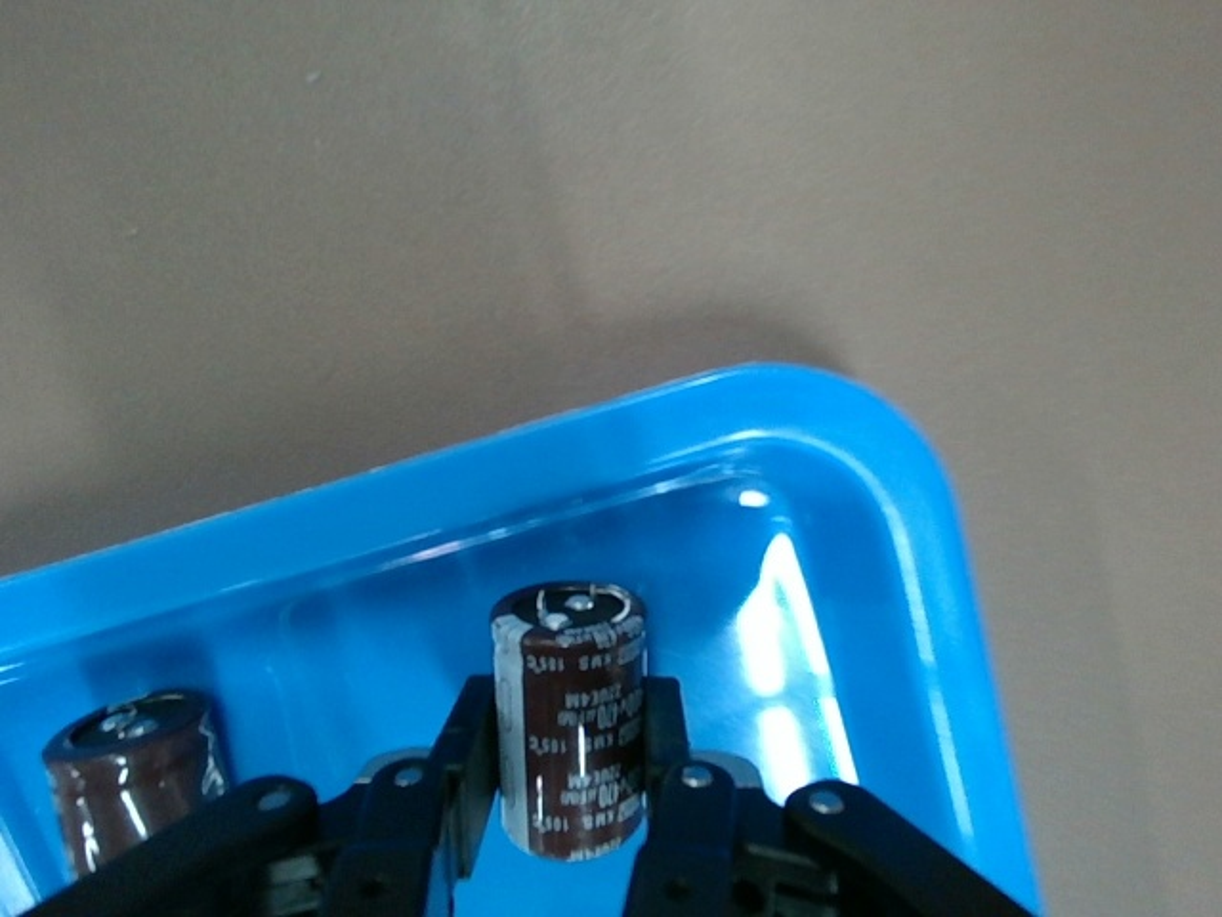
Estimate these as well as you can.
Query: Suppose a toy car drives from the blue tray at (900, 449) straight to the photo's left side. Does it have to cross the middle of the photo?
Result: yes
Query: If a hook dragged the blue tray at (900, 449) horizontally until it reached the nearer side edge of the picture, would it move left or right?
Result: right
